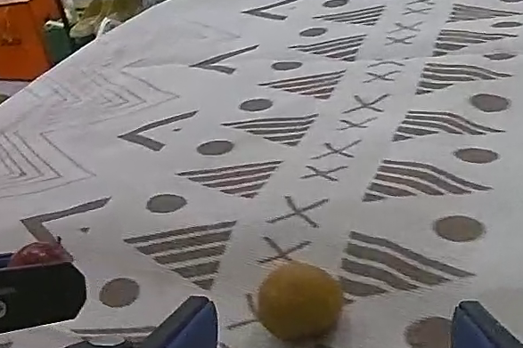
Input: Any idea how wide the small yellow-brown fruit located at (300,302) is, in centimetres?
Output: 2.8 centimetres
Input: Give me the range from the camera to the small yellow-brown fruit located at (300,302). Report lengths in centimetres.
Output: 21.1 centimetres
